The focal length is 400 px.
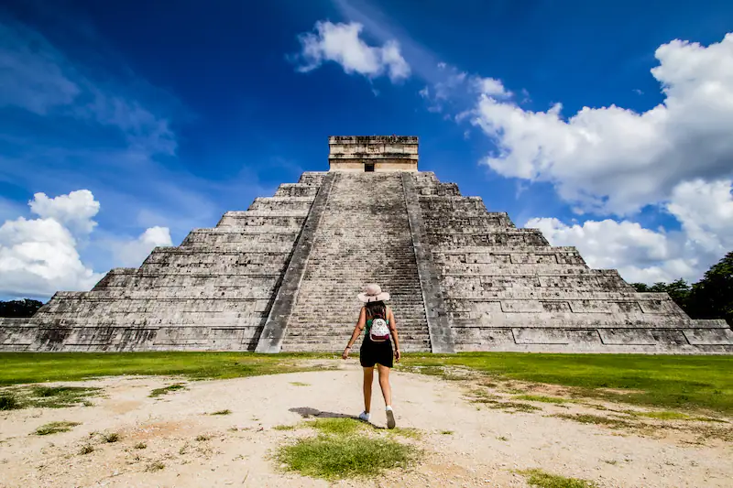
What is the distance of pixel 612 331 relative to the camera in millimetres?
12961

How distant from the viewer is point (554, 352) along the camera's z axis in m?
12.5

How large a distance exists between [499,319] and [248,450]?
1131cm

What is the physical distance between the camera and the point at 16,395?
536cm

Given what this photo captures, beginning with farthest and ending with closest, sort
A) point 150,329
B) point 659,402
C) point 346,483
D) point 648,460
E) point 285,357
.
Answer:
point 150,329 > point 285,357 > point 659,402 > point 648,460 > point 346,483

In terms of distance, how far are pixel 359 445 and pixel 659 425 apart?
334 centimetres

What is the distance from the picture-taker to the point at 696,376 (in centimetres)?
765

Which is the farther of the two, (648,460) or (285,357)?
(285,357)

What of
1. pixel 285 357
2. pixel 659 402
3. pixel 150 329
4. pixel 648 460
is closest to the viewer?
pixel 648 460

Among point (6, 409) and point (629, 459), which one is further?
point (6, 409)

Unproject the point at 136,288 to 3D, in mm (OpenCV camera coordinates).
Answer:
(-8534, 1669, 14992)

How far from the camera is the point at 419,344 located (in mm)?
11648

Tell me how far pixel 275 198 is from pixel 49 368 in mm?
13817

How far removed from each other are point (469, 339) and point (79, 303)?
13620 mm

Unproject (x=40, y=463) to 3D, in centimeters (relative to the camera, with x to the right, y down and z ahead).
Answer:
(-249, 168, 308)

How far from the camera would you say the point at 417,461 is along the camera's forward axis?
3.15 meters

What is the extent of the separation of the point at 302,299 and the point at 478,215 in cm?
949

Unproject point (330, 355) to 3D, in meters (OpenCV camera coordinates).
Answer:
(-0.94, 2.91, 10.51)

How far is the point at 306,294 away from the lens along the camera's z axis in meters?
13.8

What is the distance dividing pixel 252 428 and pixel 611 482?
309cm

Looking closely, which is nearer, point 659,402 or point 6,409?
point 6,409

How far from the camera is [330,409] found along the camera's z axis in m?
4.81

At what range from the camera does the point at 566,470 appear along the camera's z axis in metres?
3.07
